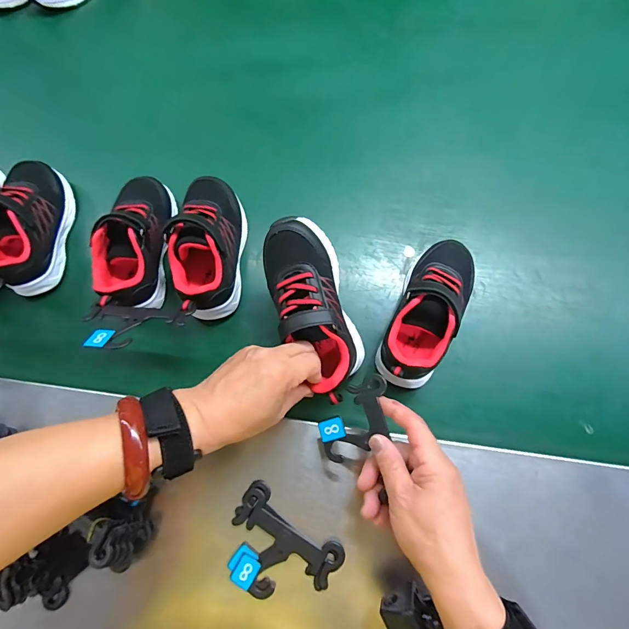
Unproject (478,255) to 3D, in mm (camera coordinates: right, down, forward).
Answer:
(196, -71, 436)

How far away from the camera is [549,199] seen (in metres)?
0.475

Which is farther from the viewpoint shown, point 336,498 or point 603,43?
point 603,43

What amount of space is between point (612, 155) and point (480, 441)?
1.455 feet

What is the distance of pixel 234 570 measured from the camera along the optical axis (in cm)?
32.3

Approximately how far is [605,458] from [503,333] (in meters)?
0.154

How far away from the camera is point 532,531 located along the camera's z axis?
332mm

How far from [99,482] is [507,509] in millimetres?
340

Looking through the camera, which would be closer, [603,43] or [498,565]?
[498,565]

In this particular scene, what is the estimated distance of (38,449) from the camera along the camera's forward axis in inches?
8.61

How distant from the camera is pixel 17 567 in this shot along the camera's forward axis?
0.295 m

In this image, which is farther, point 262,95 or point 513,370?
point 262,95

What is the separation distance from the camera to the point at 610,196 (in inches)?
19.09

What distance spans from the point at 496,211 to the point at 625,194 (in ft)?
0.631

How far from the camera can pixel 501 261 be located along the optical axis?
43.7cm

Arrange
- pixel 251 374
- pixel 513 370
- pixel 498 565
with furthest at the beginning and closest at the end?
pixel 513 370 → pixel 498 565 → pixel 251 374

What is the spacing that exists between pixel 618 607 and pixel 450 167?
1.630ft

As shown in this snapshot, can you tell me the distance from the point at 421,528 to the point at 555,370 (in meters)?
0.257

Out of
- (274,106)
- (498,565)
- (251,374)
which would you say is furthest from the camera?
(274,106)

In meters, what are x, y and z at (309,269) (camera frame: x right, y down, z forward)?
(-0.005, -0.041, 0.333)

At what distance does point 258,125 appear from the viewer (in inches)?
20.09

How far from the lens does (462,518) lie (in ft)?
0.853

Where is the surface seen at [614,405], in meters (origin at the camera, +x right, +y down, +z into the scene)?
(0.317, 0.096, 0.384)
